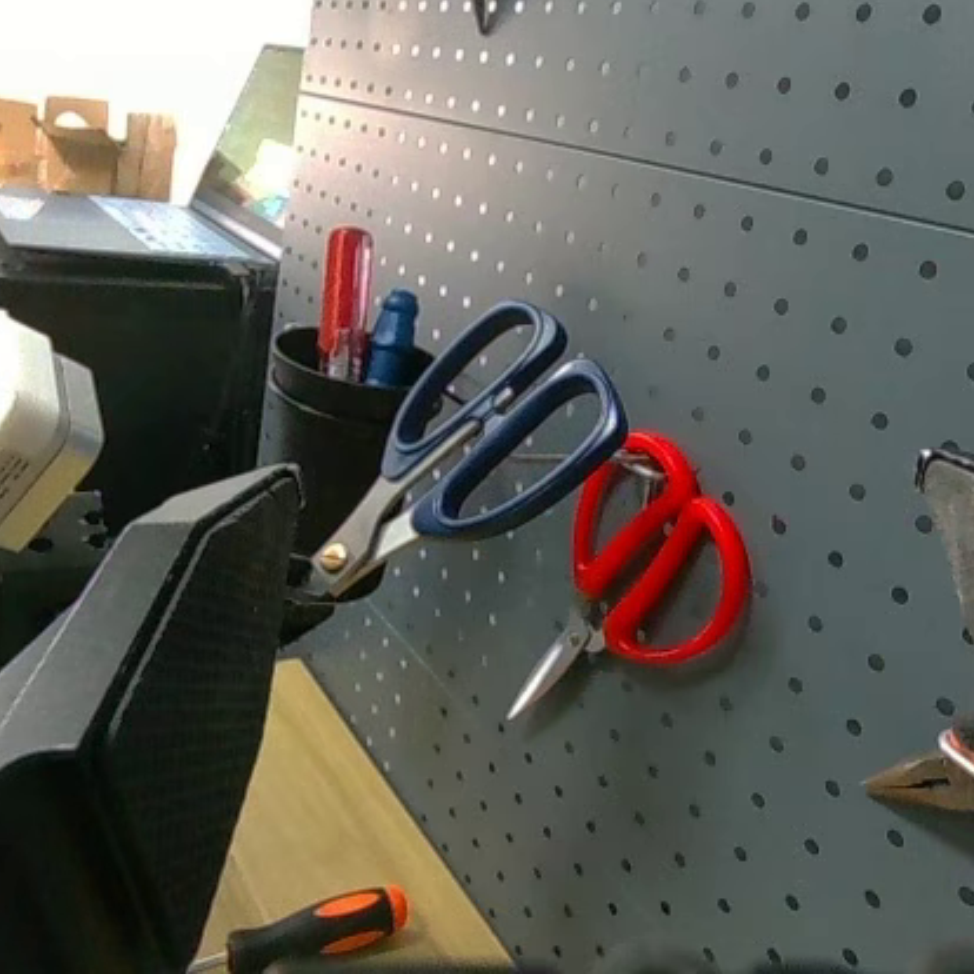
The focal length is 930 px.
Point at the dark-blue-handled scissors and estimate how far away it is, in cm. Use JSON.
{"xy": [497, 419], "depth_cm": 28.9}
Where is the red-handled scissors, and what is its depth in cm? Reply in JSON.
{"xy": [608, 622], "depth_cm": 36.8}
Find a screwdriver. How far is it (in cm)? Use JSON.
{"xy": [351, 921], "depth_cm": 44.0}
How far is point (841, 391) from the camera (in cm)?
29.3
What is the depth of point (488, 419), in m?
0.293
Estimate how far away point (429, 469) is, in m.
0.299
